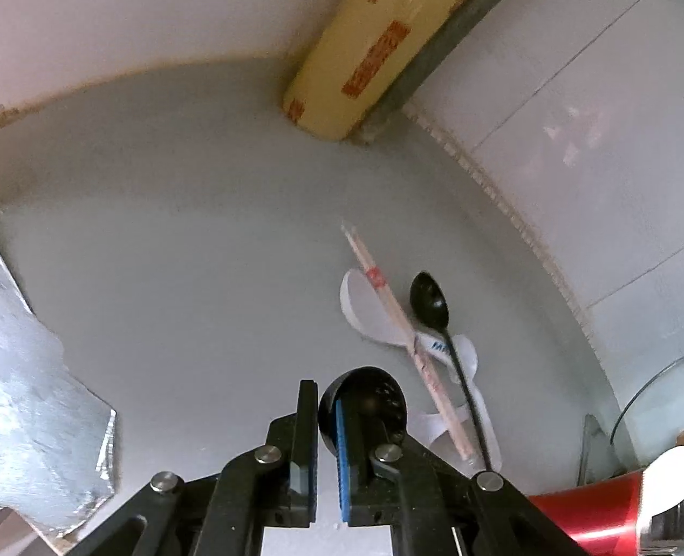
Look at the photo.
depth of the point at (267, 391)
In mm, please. 178 millimetres.
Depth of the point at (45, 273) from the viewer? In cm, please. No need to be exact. 13 centimetres.
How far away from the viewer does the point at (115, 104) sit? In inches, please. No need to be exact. 7 inches.
